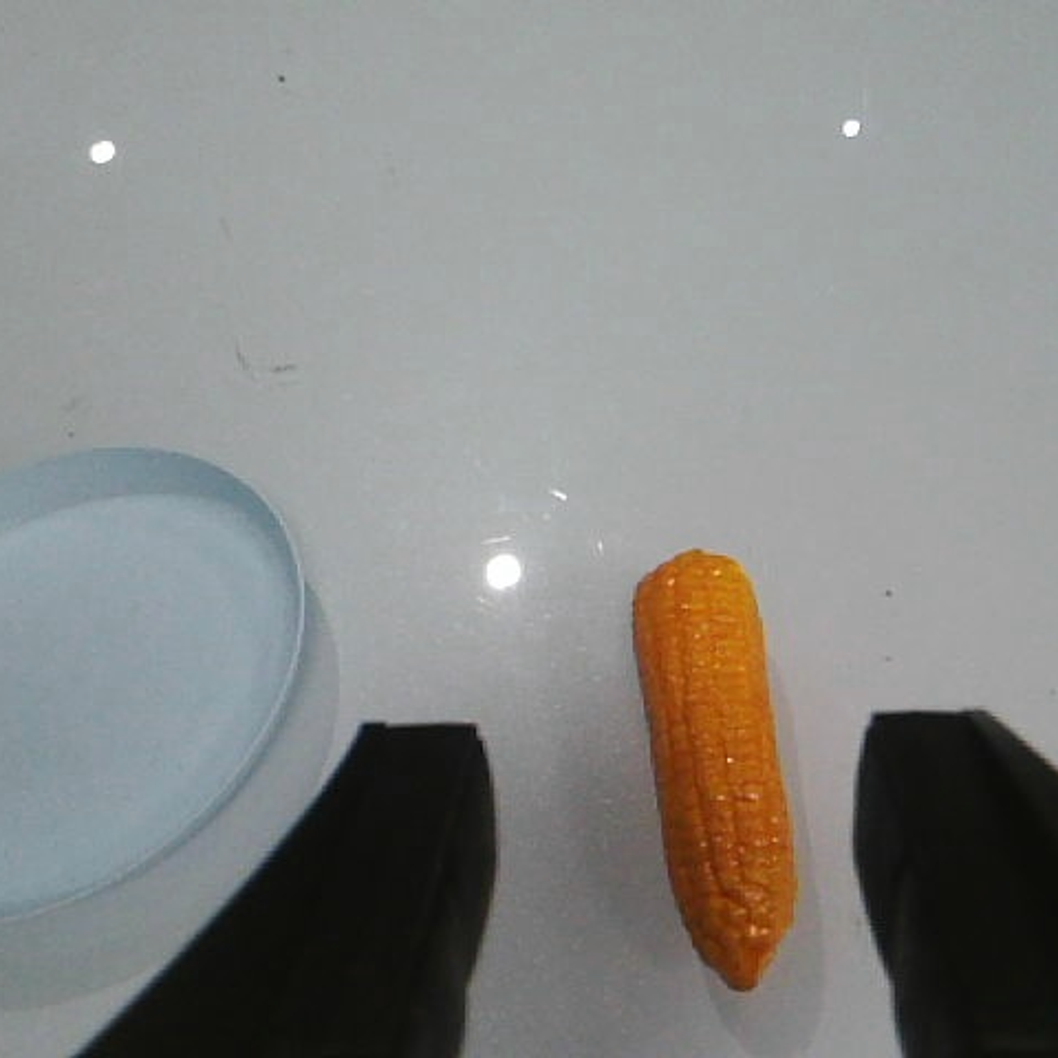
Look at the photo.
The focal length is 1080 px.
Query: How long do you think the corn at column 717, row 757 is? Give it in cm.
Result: My estimate is 13.5cm.
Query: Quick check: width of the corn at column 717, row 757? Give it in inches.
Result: 1.5in or so.
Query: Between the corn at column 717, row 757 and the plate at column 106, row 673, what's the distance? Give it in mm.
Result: Looks like 233mm.
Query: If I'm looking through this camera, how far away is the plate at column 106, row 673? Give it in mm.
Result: Approximately 403mm.
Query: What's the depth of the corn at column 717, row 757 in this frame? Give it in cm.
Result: Its depth is about 32.9cm.
